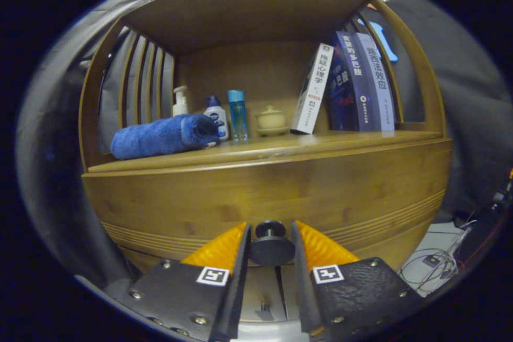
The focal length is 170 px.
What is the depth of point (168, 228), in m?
0.144
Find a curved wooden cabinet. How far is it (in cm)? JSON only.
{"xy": [268, 194], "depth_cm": 14.2}
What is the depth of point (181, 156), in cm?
16.2
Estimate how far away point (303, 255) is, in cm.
8.5
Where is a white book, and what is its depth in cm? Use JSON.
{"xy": [313, 89], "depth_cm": 32.1}
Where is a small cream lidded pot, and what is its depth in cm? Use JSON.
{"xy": [270, 119], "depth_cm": 38.4}
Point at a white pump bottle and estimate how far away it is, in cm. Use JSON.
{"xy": [180, 101], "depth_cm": 38.8}
